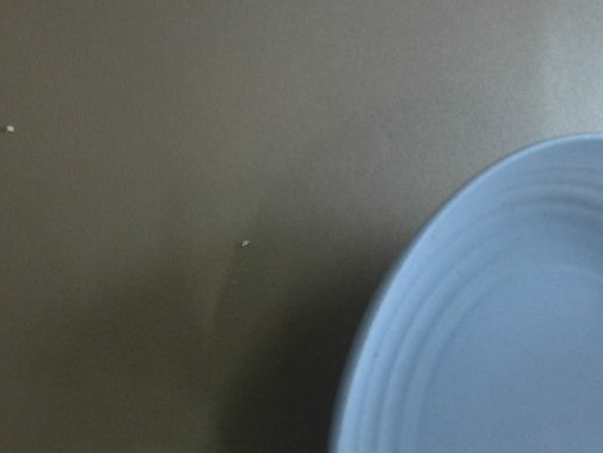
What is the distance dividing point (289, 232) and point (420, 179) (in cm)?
6.2

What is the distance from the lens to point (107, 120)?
0.555ft

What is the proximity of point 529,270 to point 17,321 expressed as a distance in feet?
0.564

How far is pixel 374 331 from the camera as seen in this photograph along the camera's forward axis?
0.165 meters

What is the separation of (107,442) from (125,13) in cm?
13.3

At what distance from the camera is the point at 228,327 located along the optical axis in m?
0.179

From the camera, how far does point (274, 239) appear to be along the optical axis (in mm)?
190

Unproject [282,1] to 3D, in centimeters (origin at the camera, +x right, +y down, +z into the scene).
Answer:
(-0.7, -8.3, 20.0)

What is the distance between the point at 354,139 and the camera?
0.208 metres

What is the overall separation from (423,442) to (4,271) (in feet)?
0.469

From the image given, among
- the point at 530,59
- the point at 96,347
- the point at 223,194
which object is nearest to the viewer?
the point at 96,347

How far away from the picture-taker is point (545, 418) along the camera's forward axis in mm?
208

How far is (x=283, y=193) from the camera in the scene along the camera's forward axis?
193 mm

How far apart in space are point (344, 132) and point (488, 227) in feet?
0.203

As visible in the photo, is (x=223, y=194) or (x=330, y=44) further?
(x=330, y=44)

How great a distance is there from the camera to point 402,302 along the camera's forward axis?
0.172 m

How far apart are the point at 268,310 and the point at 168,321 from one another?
34 mm

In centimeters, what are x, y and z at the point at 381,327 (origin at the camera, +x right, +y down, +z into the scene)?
(2.4, 3.1, 16.7)

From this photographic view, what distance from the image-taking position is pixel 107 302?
0.164 metres

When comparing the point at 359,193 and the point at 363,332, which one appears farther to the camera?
the point at 359,193

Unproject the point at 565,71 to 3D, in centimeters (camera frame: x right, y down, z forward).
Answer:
(12.7, -7.5, 26.3)

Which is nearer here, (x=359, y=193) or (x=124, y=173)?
(x=124, y=173)

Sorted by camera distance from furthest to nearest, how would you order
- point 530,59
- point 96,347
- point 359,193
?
1. point 530,59
2. point 359,193
3. point 96,347
